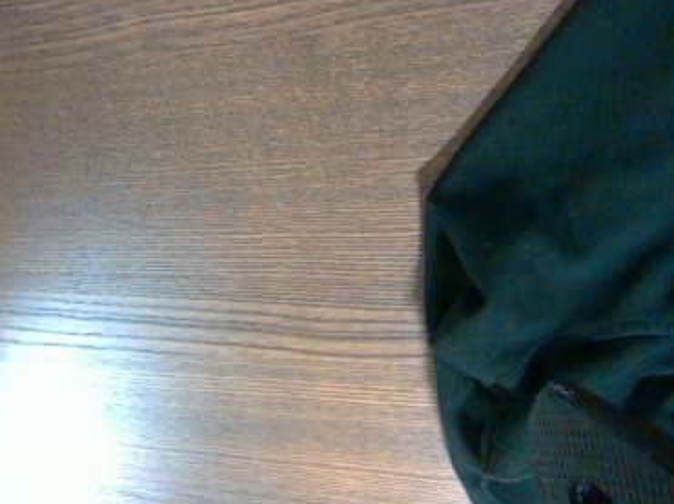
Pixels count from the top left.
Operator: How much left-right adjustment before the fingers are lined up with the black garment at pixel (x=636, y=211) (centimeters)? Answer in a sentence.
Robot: The lateral move that lines the hand up with the black garment at pixel (x=636, y=211) is 15.8cm right.
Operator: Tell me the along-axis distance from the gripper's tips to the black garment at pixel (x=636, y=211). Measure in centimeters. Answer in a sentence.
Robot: Projected onto the approach axis, the distance from the fingertips to the black garment at pixel (x=636, y=211) comes to 14.9cm.
